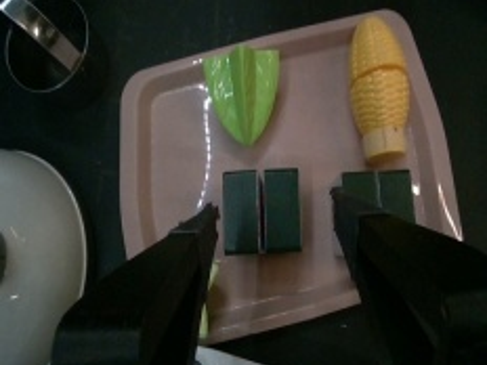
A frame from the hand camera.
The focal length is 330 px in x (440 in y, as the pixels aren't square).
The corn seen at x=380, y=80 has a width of 3.4 centimeters.
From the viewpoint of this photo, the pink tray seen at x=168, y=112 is 23.5 centimeters away.
